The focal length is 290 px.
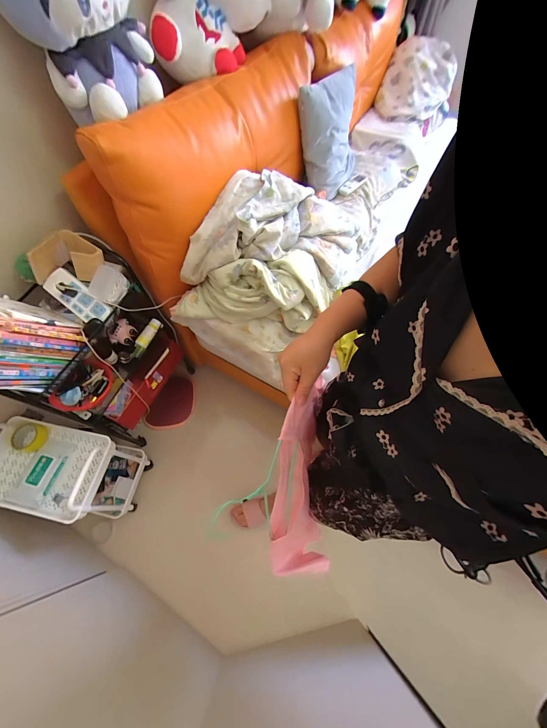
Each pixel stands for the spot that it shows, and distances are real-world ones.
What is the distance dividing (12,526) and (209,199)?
124.6cm

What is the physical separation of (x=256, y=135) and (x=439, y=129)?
111.1 cm

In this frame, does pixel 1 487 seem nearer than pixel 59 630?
No

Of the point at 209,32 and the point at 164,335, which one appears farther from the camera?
the point at 164,335

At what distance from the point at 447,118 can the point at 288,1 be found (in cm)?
104.1

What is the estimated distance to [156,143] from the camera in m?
0.714

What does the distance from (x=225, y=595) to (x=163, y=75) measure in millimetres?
1855

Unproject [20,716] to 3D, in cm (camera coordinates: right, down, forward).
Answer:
(-44.7, 62.5, 50.8)

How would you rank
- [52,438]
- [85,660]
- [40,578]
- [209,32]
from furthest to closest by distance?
[52,438] > [40,578] > [209,32] > [85,660]

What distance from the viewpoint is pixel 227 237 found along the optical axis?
766 mm

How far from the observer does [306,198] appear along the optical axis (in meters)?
0.876

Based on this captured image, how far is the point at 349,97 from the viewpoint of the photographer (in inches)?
38.25

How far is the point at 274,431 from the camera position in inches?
69.79

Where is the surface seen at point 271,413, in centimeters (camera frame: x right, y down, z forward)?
(-1.2, 31.0, 178.7)

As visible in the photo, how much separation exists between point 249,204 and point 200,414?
3.755 ft

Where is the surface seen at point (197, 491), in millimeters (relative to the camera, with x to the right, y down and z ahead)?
(-402, 681, 1524)

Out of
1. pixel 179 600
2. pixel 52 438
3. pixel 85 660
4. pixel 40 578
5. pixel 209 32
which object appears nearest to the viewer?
pixel 85 660

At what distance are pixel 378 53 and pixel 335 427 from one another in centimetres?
150.1

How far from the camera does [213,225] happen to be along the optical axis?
806 mm

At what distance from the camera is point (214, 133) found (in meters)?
0.820

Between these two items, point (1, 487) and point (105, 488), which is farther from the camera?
point (105, 488)

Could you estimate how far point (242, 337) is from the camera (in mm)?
894

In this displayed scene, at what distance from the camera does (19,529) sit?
0.983 m
